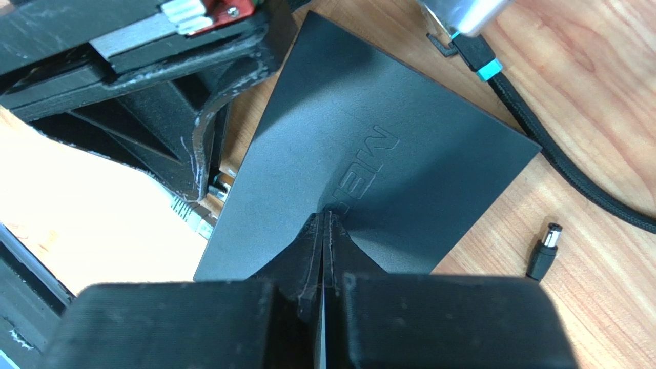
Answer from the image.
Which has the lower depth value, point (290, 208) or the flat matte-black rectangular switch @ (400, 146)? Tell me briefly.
the flat matte-black rectangular switch @ (400, 146)

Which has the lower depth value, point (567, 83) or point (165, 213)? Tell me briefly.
point (567, 83)

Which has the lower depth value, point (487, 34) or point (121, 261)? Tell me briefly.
point (487, 34)

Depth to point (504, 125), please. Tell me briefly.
12.0cm.

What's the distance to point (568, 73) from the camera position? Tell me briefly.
The camera is 12.6cm from point (568, 73).

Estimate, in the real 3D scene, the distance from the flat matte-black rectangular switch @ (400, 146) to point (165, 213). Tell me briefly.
Roughly 16.4cm in a straight line.

